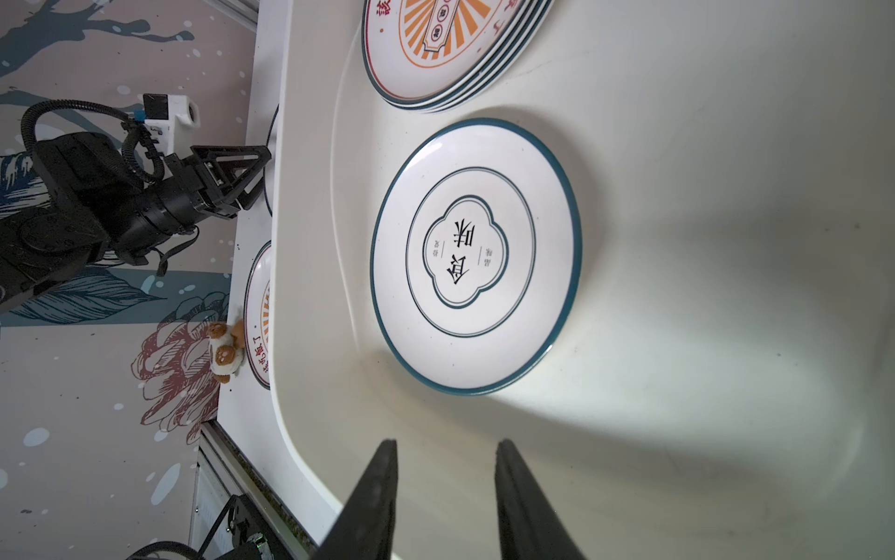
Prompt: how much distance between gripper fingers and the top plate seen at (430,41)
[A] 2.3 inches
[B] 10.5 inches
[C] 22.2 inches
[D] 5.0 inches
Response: B

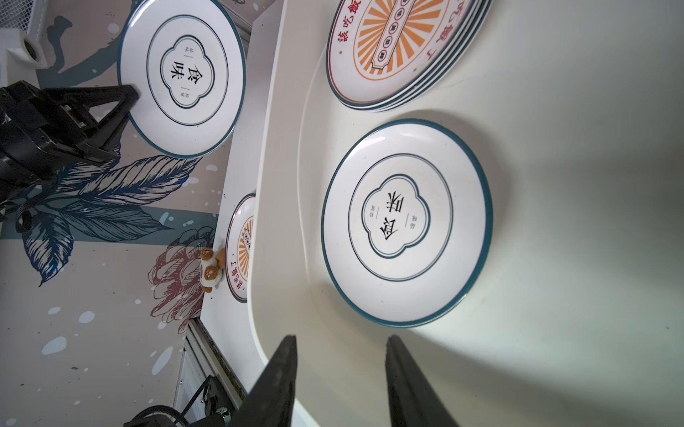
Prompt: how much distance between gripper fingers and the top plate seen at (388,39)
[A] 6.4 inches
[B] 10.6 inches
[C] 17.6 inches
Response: B

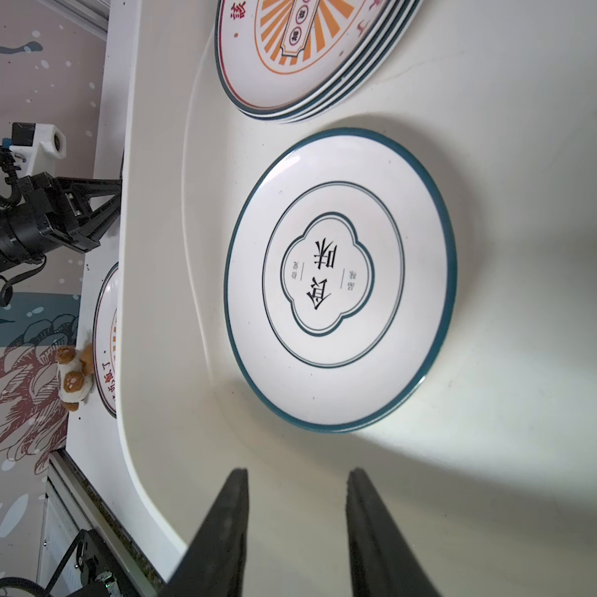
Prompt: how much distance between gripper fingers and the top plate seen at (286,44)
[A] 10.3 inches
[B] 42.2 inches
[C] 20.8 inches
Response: A

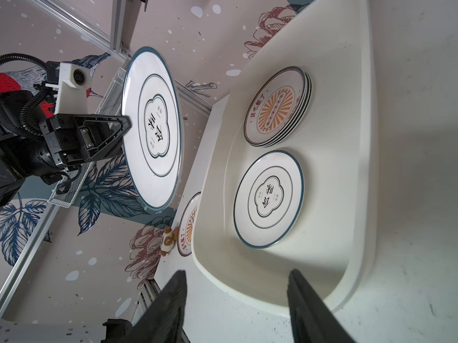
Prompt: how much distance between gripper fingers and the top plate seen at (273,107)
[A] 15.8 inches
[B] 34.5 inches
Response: A

